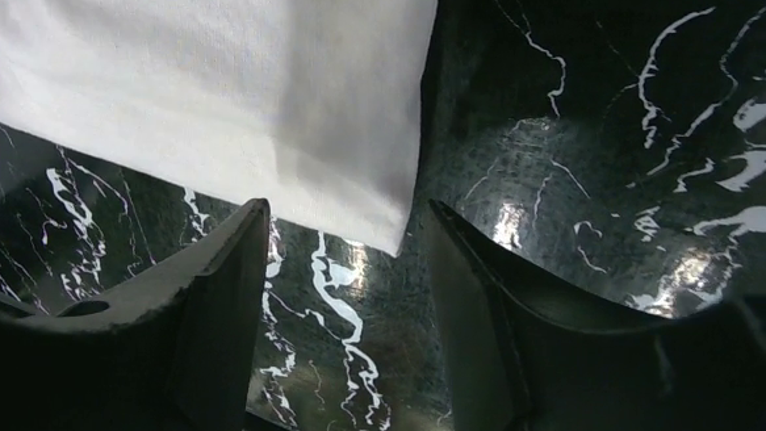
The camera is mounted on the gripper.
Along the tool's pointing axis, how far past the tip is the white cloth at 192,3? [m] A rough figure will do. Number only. 0.05
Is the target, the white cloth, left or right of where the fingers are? left
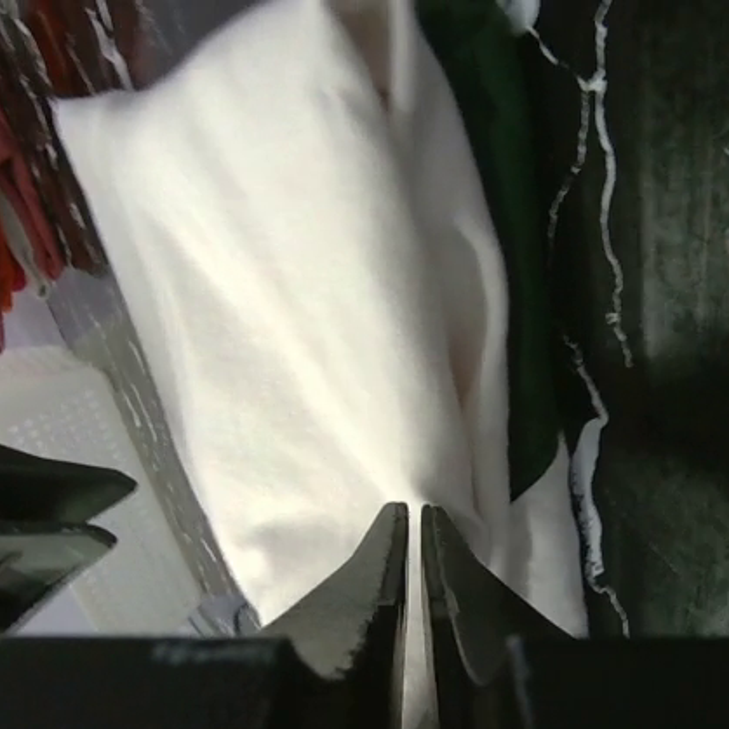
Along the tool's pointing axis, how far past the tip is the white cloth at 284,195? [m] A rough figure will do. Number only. 0.04
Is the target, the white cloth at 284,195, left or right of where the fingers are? left
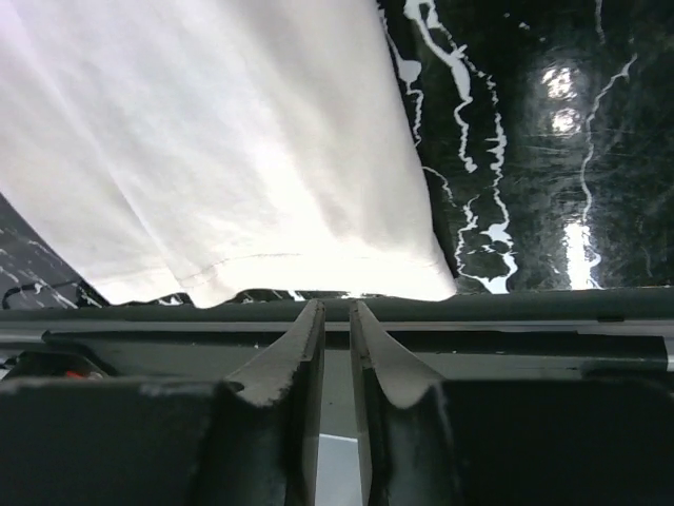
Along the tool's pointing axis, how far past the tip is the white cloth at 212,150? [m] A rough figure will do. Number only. 0.06
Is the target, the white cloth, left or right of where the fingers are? left
